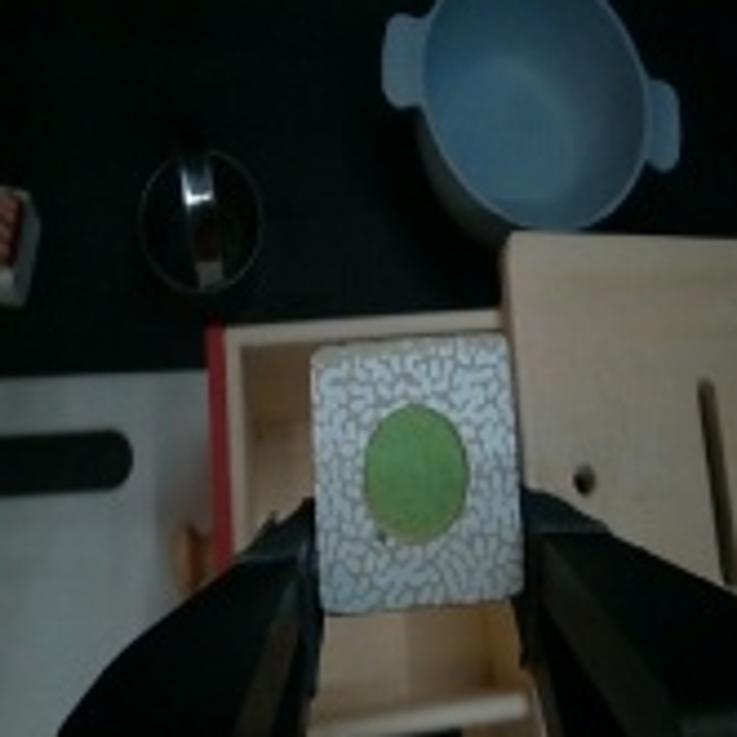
Prompt: In terms of depth, which comes first from the camera: pixel (677, 348) or pixel (215, 321)?
Response: Pixel (677, 348).

Prompt: Distance of pixel (477, 59) from the lens?
Response: 17.5 inches.

Prompt: Give the depth of pixel (681, 95) relative to the camera.
Response: 19.1 inches.

Prompt: Estimate the distance between the camera and pixel (654, 55).
Response: 19.3 inches.

Prompt: In this image, which is closer: pixel (224, 139) or pixel (610, 486)?
Response: Pixel (610, 486).

Prompt: If I drew a straight line from pixel (677, 348) to pixel (224, 139), how long would it be?
Response: 10.2 inches.

